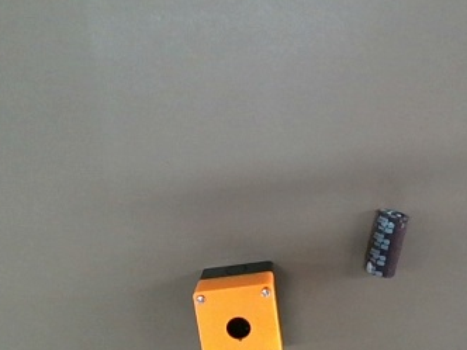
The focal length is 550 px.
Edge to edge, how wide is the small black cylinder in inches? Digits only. 1.3
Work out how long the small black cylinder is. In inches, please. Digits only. 2.6
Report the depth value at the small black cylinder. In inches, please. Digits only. 20.4
